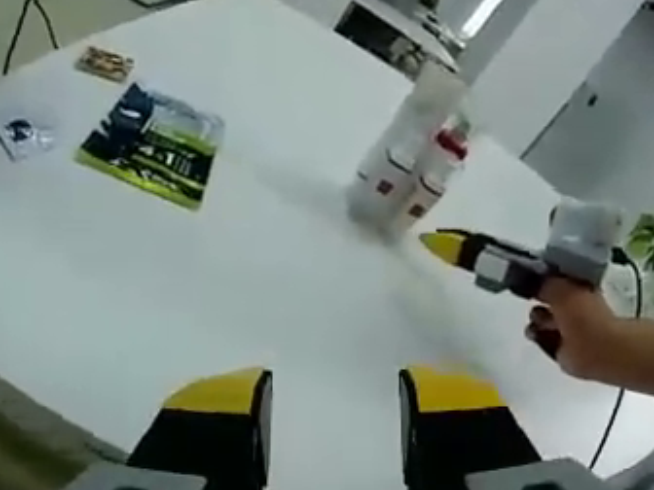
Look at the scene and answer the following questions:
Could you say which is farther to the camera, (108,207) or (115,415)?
(108,207)

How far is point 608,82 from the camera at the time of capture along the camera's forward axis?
2807 mm

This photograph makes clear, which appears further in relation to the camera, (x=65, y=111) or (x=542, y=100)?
(x=542, y=100)

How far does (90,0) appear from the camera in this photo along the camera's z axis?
182.7 centimetres

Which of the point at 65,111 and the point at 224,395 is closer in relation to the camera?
the point at 224,395

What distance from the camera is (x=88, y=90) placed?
343 mm

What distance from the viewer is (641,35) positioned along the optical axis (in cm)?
252.0

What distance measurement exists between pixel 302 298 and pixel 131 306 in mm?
139

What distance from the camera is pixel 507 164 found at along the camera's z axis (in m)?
1.12

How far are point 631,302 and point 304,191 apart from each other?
37.71 inches

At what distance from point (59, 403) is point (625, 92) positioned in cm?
381.5

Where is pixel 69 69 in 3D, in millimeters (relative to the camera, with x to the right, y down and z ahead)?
(-276, -175, 343)

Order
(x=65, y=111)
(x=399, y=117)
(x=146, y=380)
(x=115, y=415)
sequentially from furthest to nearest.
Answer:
1. (x=399, y=117)
2. (x=65, y=111)
3. (x=146, y=380)
4. (x=115, y=415)

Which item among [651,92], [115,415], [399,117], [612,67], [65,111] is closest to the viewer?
[115,415]

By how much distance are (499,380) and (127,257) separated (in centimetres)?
37.2

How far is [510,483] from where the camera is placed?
61 mm

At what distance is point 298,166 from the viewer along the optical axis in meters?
0.47

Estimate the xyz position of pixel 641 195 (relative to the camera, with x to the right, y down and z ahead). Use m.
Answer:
(2.202, -0.256, 2.258)

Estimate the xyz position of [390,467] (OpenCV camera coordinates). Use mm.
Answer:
(44, 162, 263)

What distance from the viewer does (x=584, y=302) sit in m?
0.30

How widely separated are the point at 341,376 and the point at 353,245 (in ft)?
0.51

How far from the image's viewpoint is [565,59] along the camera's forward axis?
234.0cm

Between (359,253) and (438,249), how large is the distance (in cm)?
8.0
